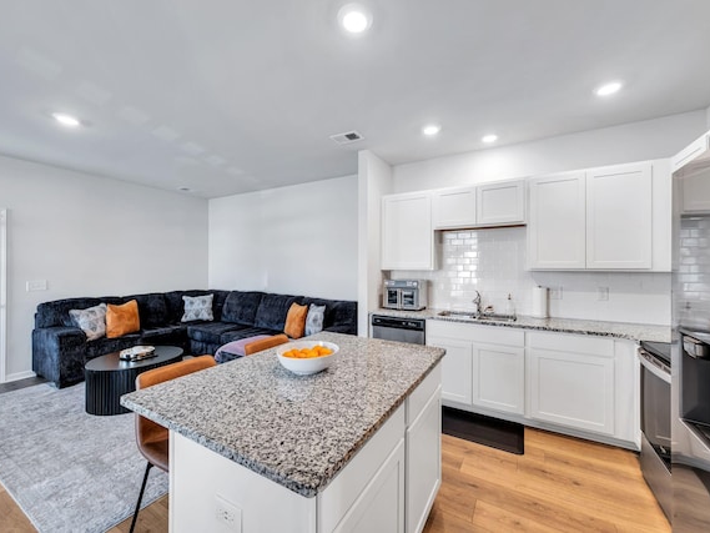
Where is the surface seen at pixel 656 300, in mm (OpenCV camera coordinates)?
(2555, 284, 2584)

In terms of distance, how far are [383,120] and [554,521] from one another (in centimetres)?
298

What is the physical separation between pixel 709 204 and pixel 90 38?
3.07 metres

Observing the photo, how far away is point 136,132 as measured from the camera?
3.07 metres

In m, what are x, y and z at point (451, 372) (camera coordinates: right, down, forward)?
(0.91, 1.00, 2.95)

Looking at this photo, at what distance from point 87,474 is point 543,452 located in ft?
10.4

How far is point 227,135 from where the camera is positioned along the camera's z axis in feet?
10.2

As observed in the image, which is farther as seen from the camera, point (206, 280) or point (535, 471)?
point (206, 280)

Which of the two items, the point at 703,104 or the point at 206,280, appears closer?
the point at 703,104

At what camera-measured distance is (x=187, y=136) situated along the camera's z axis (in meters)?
3.15

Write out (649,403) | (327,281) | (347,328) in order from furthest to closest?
(327,281)
(347,328)
(649,403)

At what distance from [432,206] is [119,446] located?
134 inches

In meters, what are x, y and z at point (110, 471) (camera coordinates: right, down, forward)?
(-1.63, 1.37, 2.16)

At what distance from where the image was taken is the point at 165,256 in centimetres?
540

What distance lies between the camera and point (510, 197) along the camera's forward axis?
2920 millimetres

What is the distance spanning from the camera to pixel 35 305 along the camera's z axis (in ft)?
13.2

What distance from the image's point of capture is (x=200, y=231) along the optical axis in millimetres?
5983

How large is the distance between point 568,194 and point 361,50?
2.10 metres

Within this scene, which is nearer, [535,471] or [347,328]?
[535,471]

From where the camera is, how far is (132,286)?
4949 millimetres

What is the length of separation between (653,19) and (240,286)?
18.8 feet

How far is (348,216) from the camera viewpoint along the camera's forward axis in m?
4.49

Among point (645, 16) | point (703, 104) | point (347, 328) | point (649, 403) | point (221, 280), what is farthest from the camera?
point (221, 280)
